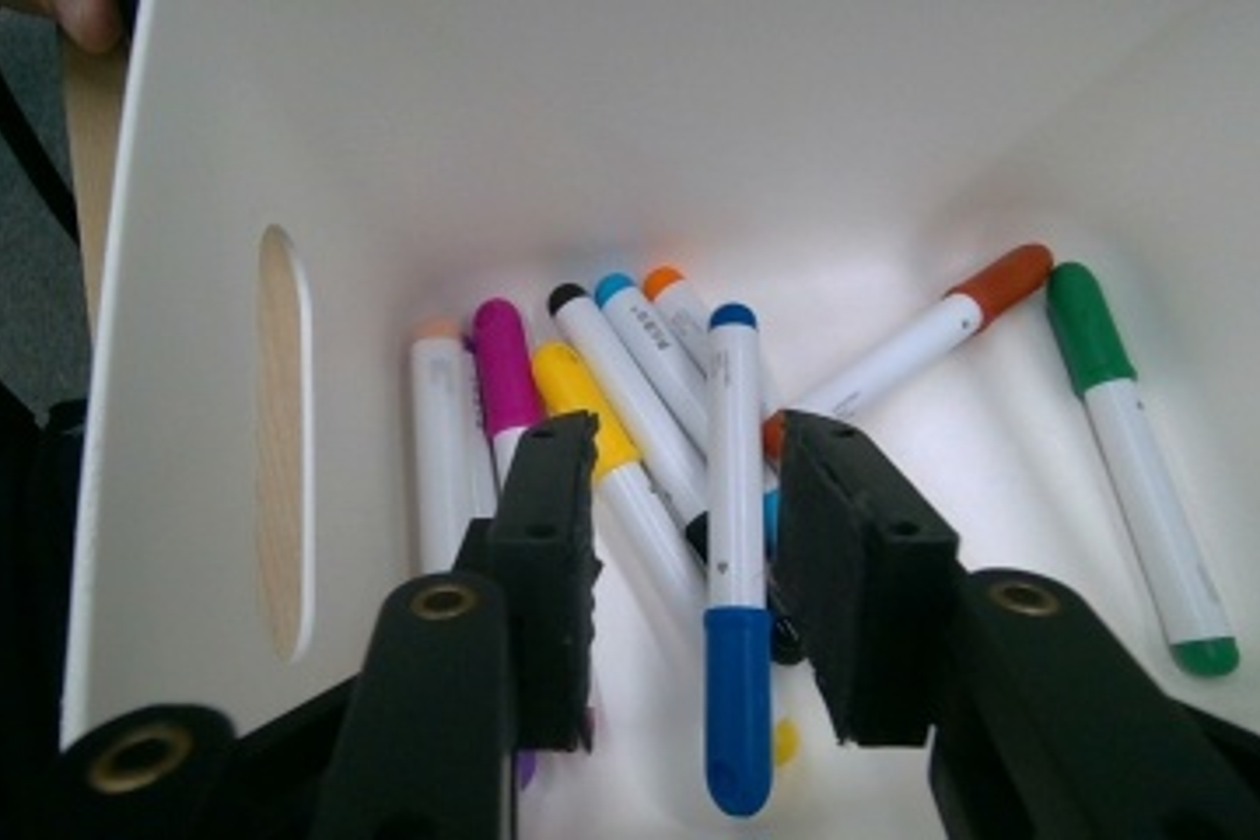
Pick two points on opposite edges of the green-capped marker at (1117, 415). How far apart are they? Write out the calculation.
True size ≈ 13.2 cm
Edge pixels: (1061, 264), (1214, 674)
Size in pixels = sqrt((1214 - 1061)^2 + (674 - 264)^2) = 438 px
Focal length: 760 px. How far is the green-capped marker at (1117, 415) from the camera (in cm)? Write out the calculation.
Distance = focal length * true size / size in pixels = 760 * 13.2 / 438 = 22.9 cm
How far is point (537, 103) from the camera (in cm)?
18.4
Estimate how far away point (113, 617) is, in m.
0.083
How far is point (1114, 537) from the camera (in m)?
0.229
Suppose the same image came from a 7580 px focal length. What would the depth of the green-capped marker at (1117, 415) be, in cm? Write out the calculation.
Distance = focal length * true size / size in pixels = 7580 * 13.2 / 438 = 228.4 cm
